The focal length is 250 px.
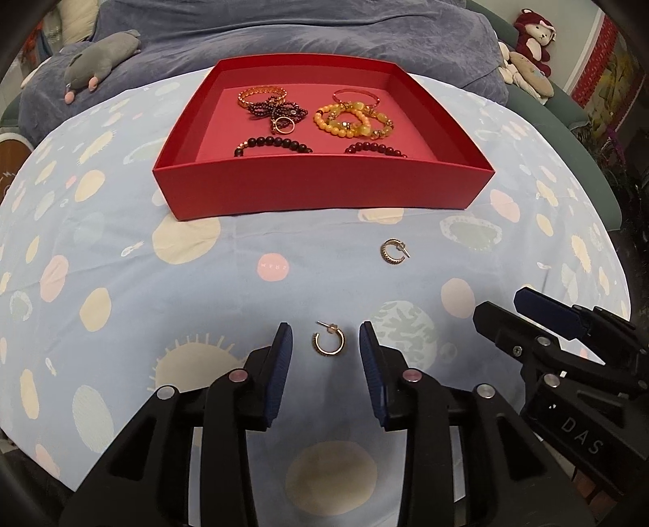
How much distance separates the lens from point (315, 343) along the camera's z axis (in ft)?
0.429

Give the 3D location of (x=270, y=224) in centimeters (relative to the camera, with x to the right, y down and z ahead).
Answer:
(-3.7, -2.6, 16.4)

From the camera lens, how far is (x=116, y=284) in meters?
0.129

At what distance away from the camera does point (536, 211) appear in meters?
0.222

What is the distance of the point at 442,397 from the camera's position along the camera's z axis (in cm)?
6.3

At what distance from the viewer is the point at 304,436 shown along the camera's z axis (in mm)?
107

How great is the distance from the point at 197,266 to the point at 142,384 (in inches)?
3.30

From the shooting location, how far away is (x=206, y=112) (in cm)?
20.1

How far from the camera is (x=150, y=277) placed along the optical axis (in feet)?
0.445

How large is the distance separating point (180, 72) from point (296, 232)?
83.3 centimetres

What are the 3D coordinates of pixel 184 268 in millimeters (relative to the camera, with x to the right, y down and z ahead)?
(-90, 3, 142)

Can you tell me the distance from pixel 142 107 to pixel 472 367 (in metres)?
0.488

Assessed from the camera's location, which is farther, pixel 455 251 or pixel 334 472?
pixel 455 251

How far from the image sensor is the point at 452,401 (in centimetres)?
6.5

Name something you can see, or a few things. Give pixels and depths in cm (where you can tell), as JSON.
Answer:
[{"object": "red tray", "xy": [316, 192], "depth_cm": 15.7}, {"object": "gold hoop earring", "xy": [328, 343]}, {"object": "purple blanket", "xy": [283, 32]}, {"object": "ring", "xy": [283, 125]}, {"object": "grey plush toy", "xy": [101, 56]}]

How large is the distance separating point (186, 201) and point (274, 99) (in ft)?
0.530

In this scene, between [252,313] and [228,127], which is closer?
[252,313]

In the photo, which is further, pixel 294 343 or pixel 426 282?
pixel 426 282
